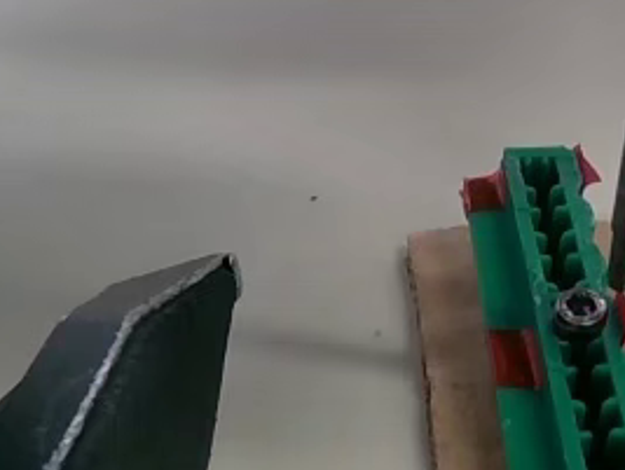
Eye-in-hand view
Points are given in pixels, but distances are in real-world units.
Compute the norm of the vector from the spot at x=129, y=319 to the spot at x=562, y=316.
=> My estimate is 1.5 in.
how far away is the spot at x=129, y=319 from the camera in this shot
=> About 3.3 in from the camera.
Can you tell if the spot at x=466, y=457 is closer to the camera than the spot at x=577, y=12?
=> Yes.
